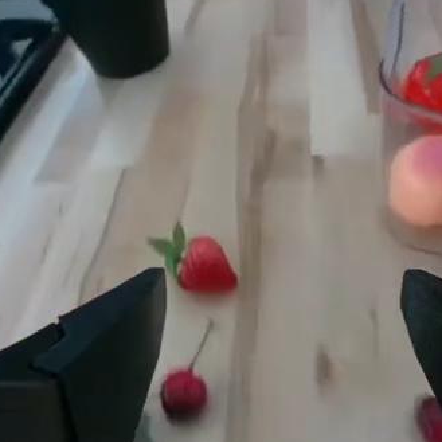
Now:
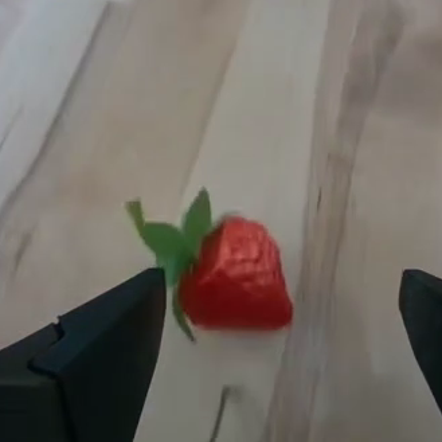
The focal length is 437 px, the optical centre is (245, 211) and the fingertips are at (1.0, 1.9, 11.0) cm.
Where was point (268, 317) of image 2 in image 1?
[224, 284]
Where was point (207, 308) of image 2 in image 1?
[191, 282]
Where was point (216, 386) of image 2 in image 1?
[204, 323]
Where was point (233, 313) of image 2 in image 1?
[205, 283]
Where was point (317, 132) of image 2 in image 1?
[239, 197]
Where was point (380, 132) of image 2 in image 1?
[272, 191]
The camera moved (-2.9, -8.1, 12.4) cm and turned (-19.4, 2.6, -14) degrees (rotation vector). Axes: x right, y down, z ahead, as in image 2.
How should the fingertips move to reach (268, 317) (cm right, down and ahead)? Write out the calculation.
In image 1: (224, 284)
Lens distortion: small
Corrected for the turn = (224, 284) rotated by (19.4, -2.6, 14) degrees = (205, 126)
Shift in y = 126 - 317 = -191 px
Pixels from centre = 126 - 211 = -85 px
Depth = (focal length · move down - pixels from centre · move ahead) / shift = (437 · (-8.1) - (-85) · 12.4) / (-191) = (-3539.7 - (-1054)) / (-191) = -2485.7 / (-191) = 13.0 cm
Right of the camera = (x - centre x) · depth / focal length = (268 - 245) · 13.0 / 437 = 0.7 cm
Down from the camera = (y - centre y) · depth / focal length = (317 - 211) · 13.0 / 437 = 3.2 cm
From the fingertips = (right, down, depth) - fingertips = (0.7, 3.2, 13.0) - (1.0, 1.9, 11.0) = (-0.3, 1.3, 2.0) cm
Between the fingers? no
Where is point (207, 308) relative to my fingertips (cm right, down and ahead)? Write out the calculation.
In image 1: (191, 282)
Lens distortion: small
Corrected for the turn = (191, 282) rotated by (19.4, -2.6, 14) degrees = (173, 116)
Shift in y = 116 - 308 = -192 px
Pixels from centre = 116 - 211 = -95 px
Depth = (focal length · move down - pixels from centre · move ahead) / shift = (437 · (-8.1) - (-95) · 12.4) / (-192) = (-3539.7 - (-1178)) / (-192) = -2361.7 / (-192) = 12.3 cm
Right of the camera = (x - centre x) · depth / focal length = (207 - 245) · 12.3 / 437 = -1.1 cm
Down from the camera = (y - centre y) · depth / focal length = (308 - 211) · 12.3 / 437 = 2.7 cm
From the fingertips = (right, down, depth) - fingertips = (-1.1, 2.7, 12.3) - (1.0, 1.9, 11.0) = (-2.1, 0.8, 1.3) cm
Between the fingers? maybe
